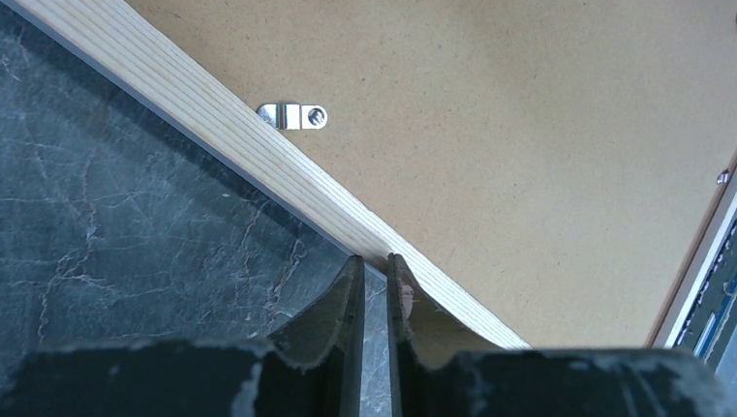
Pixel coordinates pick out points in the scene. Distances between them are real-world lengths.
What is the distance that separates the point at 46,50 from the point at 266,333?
10.5 centimetres

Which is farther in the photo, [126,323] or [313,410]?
[126,323]

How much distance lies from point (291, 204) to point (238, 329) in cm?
5.2

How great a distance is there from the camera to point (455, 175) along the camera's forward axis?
6.80 inches

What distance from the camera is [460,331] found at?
3.14 inches

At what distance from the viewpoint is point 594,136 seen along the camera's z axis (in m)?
0.222

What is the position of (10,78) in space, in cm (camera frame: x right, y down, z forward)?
(-8.7, -3.1, 10.3)

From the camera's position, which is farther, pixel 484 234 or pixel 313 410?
pixel 484 234

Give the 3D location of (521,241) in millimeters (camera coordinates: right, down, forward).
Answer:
(76, 16, 204)

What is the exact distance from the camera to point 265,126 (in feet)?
0.388

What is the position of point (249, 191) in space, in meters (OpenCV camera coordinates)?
(-0.039, -0.006, 0.139)

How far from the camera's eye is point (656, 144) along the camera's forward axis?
262mm

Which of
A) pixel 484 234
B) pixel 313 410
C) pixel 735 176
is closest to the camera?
pixel 313 410

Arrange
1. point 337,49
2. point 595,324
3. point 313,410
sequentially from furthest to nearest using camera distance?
point 595,324 → point 337,49 → point 313,410

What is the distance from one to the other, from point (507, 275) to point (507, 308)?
18 mm

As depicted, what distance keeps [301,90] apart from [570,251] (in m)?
0.176

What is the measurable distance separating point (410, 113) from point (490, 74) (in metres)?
0.045

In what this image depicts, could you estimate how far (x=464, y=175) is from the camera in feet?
0.576

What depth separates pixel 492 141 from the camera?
0.593ft

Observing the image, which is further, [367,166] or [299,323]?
[367,166]

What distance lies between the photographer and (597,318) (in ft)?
0.852

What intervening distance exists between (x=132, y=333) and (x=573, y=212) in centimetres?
21.0

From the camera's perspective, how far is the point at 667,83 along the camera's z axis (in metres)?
0.256
